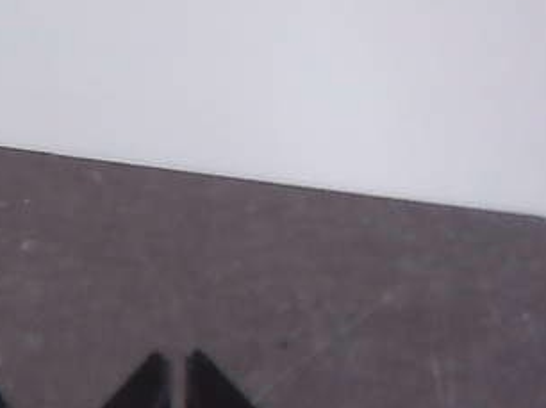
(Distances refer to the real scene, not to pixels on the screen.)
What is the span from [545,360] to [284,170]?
0.959ft

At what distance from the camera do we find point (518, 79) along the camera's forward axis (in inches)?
29.30

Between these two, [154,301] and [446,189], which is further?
[446,189]

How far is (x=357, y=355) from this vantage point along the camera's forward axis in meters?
0.51

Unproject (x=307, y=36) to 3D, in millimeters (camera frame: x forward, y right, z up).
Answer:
(705, 30, 146)

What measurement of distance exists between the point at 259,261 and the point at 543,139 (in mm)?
320

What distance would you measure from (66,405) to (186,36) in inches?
15.11

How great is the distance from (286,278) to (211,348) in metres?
0.12

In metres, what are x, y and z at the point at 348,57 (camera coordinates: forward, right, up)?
(0.718, 0.066, 0.129)

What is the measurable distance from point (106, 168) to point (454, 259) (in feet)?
1.01

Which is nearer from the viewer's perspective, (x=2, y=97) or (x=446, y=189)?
(x=2, y=97)

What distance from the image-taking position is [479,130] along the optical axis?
0.76 m

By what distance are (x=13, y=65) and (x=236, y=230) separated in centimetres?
24.8

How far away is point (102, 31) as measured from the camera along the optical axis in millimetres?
681

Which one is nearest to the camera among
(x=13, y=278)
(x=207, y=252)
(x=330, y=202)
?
(x=13, y=278)

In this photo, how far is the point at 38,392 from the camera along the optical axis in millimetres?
405

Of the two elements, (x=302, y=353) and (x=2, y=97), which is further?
(x=2, y=97)

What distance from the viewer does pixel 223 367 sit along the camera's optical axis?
46.3 cm

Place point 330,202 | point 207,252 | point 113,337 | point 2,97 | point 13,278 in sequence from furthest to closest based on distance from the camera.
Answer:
point 330,202
point 2,97
point 207,252
point 13,278
point 113,337

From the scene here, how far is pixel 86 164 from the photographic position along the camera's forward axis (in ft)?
2.35

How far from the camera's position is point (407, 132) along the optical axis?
2.474 feet

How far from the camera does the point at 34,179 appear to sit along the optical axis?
2.175ft

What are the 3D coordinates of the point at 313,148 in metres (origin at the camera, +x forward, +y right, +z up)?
(0.750, 0.037, 0.051)
